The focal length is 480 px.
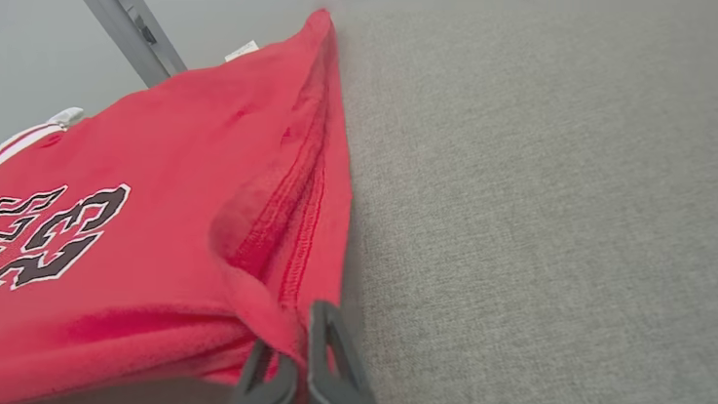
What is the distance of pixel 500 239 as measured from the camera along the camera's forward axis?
0.178 meters

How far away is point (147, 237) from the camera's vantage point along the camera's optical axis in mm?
206

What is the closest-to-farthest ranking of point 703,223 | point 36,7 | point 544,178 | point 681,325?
point 681,325 → point 703,223 → point 544,178 → point 36,7

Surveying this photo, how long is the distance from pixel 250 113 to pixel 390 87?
7.9cm

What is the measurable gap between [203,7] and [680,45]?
610 mm

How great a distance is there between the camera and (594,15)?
0.261m

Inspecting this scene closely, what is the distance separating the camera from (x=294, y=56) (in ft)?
1.020

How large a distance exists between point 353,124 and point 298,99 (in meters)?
0.035

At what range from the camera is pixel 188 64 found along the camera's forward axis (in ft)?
2.408

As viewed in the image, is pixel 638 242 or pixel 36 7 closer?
pixel 638 242

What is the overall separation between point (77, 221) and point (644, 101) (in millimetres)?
272

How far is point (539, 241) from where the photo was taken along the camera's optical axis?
0.172 metres

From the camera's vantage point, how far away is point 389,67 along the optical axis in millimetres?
289

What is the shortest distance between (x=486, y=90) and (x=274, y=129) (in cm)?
10.3

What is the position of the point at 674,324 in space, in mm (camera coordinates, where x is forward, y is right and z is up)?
(140, 87, -34)

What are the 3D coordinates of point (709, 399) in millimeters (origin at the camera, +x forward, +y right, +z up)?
(124, 88, -50)

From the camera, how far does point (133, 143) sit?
30.4cm

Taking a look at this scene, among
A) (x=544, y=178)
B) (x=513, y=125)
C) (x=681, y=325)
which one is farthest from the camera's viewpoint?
(x=513, y=125)

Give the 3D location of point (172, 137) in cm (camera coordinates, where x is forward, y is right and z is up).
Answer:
(29.0, -11.3, 3.9)

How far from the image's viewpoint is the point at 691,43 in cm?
22.5

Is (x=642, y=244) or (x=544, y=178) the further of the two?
(x=544, y=178)

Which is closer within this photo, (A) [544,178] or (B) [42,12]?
(A) [544,178]

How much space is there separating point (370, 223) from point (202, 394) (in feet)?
0.310
